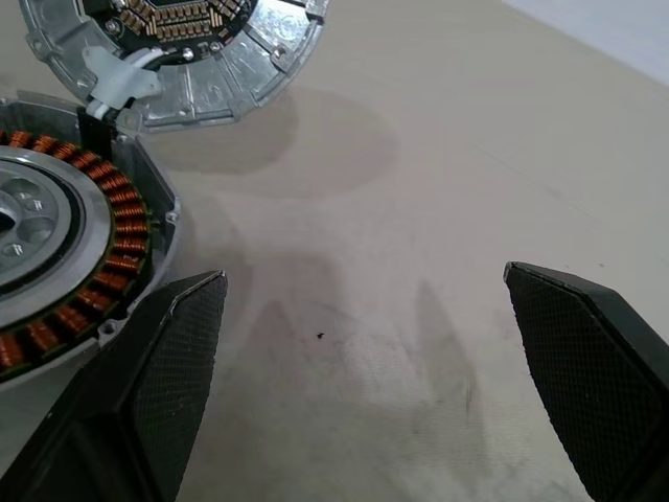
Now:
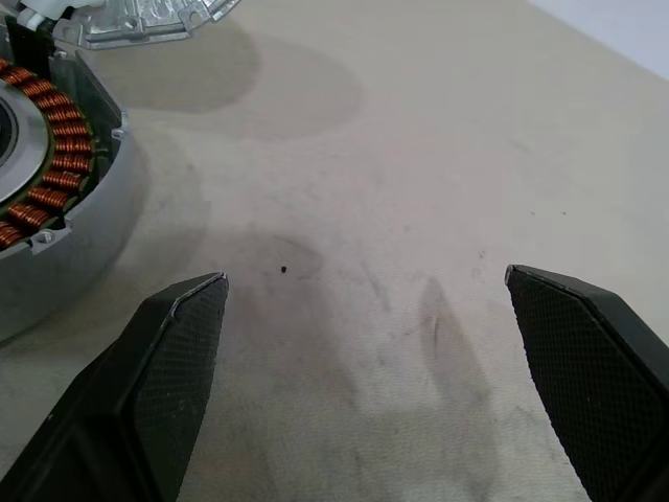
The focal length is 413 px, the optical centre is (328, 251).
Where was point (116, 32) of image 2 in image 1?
[171, 118]
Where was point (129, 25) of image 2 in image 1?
[182, 113]
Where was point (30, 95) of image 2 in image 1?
[95, 178]
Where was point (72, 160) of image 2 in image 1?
[131, 242]
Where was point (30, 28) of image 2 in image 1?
[97, 117]
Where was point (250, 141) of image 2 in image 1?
[289, 201]
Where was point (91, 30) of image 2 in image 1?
[149, 117]
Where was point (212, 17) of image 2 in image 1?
[258, 104]
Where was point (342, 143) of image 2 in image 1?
[377, 199]
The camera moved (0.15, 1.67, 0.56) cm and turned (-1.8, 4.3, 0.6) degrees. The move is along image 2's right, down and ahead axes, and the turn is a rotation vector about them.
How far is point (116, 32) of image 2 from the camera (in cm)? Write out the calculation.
Same point in image 1: (171, 118)
Lens distortion: small
Corrected for the turn = (171, 118) rotated by (1.8, -4.3, -0.6) degrees = (131, 101)
Parallax in y = 101 − 32 = 69 px
Pixels from centre = 101 − 251 = -150 px
Depth = (focal length × move down − pixels from centre × move ahead) ÷ parallax = (413 × 1.67 − (-150) × 0.56) ÷ 69 = (689.71 − (-84)) ÷ 69 = 773.71 ÷ 69 = 11.2 cm
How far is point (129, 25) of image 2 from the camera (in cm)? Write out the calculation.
Same point in image 1: (182, 113)
Lens distortion: small
Corrected for the turn = (182, 113) rotated by (1.8, -4.3, -0.6) degrees = (143, 96)
Parallax in y = 96 − 25 = 71 px
Pixels from centre = 96 − 251 = -155 px
Depth = (focal length × move down − pixels from centre × move ahead) ÷ parallax = (413 × 1.67 − (-155) × 0.56) ÷ 71 = (689.71 − (-86.8)) ÷ 71 = 776.51 ÷ 71 = 10.9 cm
